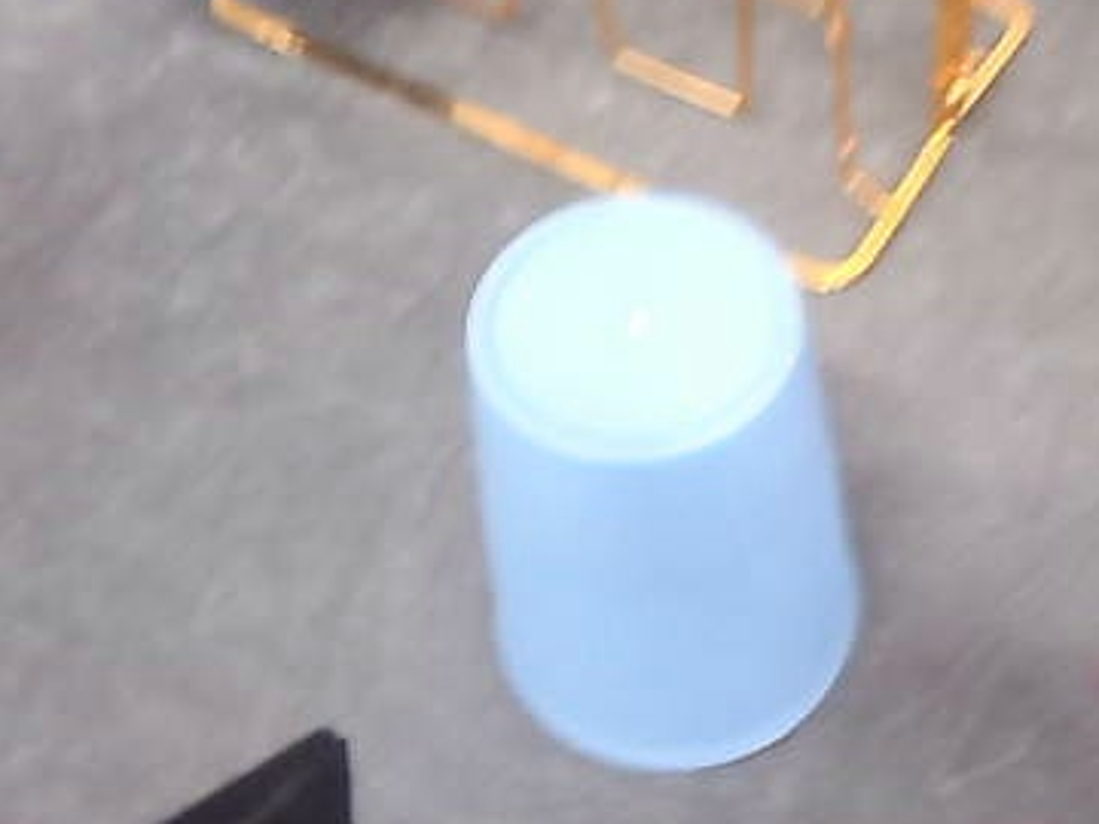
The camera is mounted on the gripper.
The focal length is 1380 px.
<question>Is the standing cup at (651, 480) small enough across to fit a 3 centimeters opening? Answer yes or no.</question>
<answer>no</answer>
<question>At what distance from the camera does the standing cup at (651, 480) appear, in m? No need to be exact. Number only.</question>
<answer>0.22</answer>
